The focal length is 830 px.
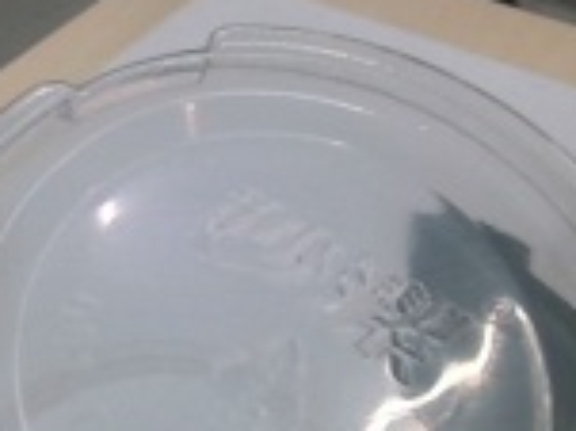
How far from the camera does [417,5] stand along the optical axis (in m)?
0.69

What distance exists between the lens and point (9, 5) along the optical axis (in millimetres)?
1859

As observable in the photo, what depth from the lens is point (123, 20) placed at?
0.63 m

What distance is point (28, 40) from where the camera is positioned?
1.76 meters

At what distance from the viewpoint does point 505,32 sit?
0.67 m

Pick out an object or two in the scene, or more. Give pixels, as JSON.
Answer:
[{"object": "lid", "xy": [272, 383]}]

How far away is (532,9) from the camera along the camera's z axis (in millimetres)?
1963

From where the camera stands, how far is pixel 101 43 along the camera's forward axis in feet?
1.99
